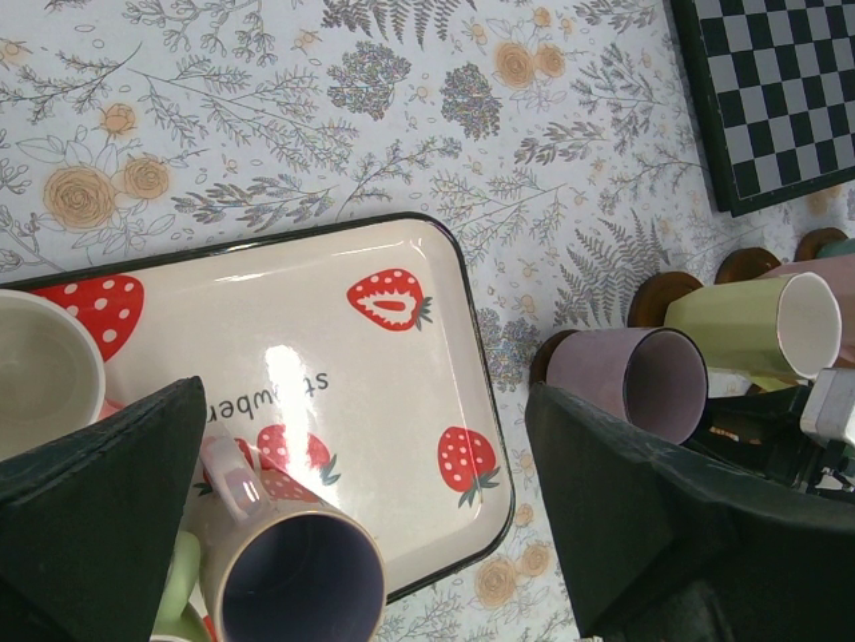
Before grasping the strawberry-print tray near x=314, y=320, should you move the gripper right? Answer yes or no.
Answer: no
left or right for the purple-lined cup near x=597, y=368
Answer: right
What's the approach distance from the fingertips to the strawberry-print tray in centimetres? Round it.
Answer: 18
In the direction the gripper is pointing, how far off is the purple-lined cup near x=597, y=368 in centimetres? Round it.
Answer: 16
